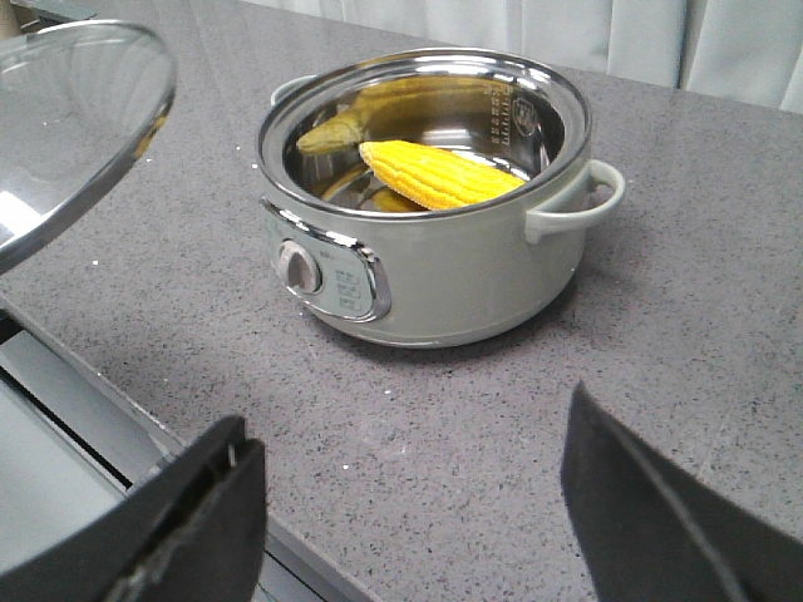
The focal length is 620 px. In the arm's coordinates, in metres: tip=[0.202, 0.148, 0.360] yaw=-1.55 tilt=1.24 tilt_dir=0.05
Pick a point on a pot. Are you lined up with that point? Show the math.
Pot: at (410, 279)
Spot straight below the gripper: below the picture
Gap right in the picture ≈ -0.010 m
Gap up in the picture ≈ 0.229 m
Picture right, in the arm's axes = (cos(yaw), sin(yaw)) = (cos(-1.55), sin(-1.55)) = (0.021, -1.000)
Picture up, in the arm's axes = (-sin(yaw), cos(yaw)) = (1.000, 0.021)
Move = gap right × picture right + gap up × picture up = -0.010 × (0.021, -1.000) + 0.229 × (1.000, 0.021) = (0.229, 0.015) m
Target = tip + move = (0.202, 0.148) + (0.229, 0.015) = (0.431, 0.163) m
Length of the move = √(0.229² + 0.015²) = 0.229 m
Lined up (within 0.02 m)? 0.229 ≥ 0.02, so no
